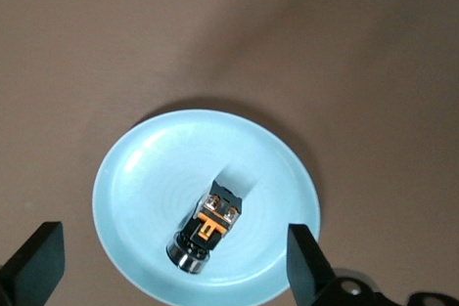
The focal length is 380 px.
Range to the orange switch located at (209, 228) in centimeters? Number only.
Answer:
28
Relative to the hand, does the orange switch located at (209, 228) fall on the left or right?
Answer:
right
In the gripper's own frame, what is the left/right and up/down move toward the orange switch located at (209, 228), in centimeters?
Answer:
right 2 / down 4
